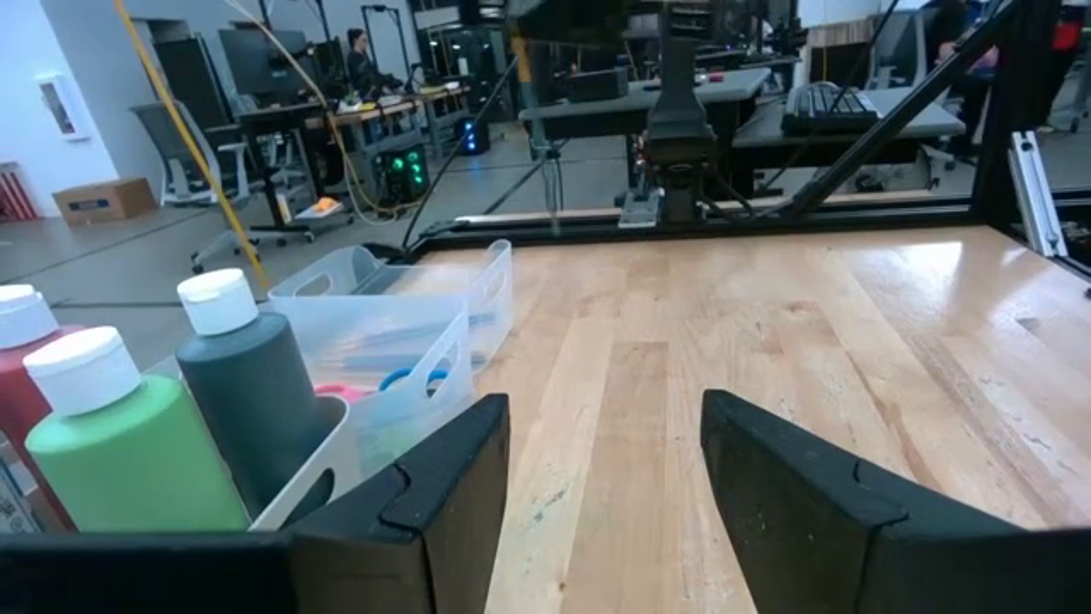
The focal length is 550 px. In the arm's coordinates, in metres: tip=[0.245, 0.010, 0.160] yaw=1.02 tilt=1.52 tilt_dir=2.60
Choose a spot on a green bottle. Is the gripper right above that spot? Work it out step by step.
Green bottle: at (123, 449)
Where the gripper would land: below the image
Error right in the image ~ -0.166 m
Error up in the image ~ 0.064 m
Image right, in the arm's axes = (cos(yaw), sin(yaw)) = (cos(1.02), sin(1.02)) = (0.523, 0.852)
Image up, in the arm's axes = (-sin(yaw), cos(yaw)) = (-0.852, 0.523)
Move = error right * image right + error up * image up = -0.166 * (0.523, 0.852) + 0.064 * (-0.852, 0.523) = (-0.141, -0.108) m
Goal = tip + move = (0.245, 0.010) + (-0.141, -0.108) = (0.104, -0.098) m
Length of the move = sqrt((-0.141)**2 + (-0.108)**2) = 0.178 m
Lined up (within 0.02 m)? 0.178 >= 0.02, so no
